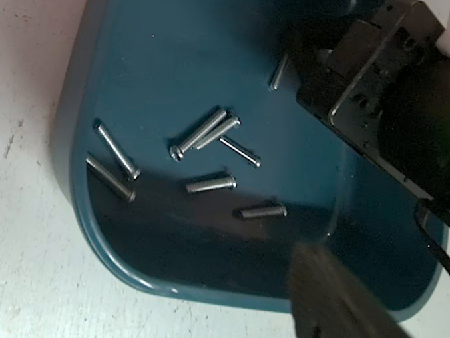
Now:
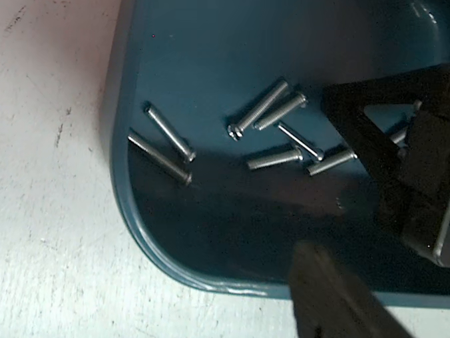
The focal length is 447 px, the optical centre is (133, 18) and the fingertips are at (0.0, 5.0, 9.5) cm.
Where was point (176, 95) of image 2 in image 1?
[124, 115]
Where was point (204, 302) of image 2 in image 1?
[137, 322]
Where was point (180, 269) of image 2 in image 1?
[135, 274]
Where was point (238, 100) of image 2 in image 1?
[180, 123]
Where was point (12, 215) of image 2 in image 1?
out of view
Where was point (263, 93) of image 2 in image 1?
[203, 118]
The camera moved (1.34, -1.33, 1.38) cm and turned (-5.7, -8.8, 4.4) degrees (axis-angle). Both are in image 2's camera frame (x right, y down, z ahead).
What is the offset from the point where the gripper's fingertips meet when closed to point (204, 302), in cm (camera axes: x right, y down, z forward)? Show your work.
Match in image 1: (137, 322)
Lens distortion: small
Without the rotation = (137, 322) rotated by (5.7, 8.8, -4.4) degrees = (225, 262)
Shift in y = 262 − 302 = -40 px
Pixels from centre = 262 − 18 = 244 px
Depth = (focal length × move down − pixels from centre × move ahead) / shift = (447 × (-1.33) − 244 × 1.38) / (-40) = (-594.51 − 336.72) / (-40) = -931.23 / (-40) = 23.3 cm
Right of the camera ≈ 3.7 cm
Down from the camera ≈ 13.9 cm
From the fingertips = (right, down, depth) − fingertips = (3.7, 13.9, 23.3) − (0.0, 5.0, 9.5) = (3.7, 8.9, 13.8) cm
Would the fingertips close on that exact spot? no
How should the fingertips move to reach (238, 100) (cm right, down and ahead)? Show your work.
Match in image 1: (180, 123)
Lens distortion: small, but non-square pixels can throw off triangulation
Depth by eye ≈ 24.2 cm
Right of the camera ≈ 5.6 cm
Down from the camera ≈ 4.2 cm
From the fingertips = (right, down, depth) − fingertips = (5.6, 4.2, 24.2) − (0.0, 5.0, 9.5) = (5.6, -0.8, 14.7) cm
Would the fingertips close on that exact spot? no
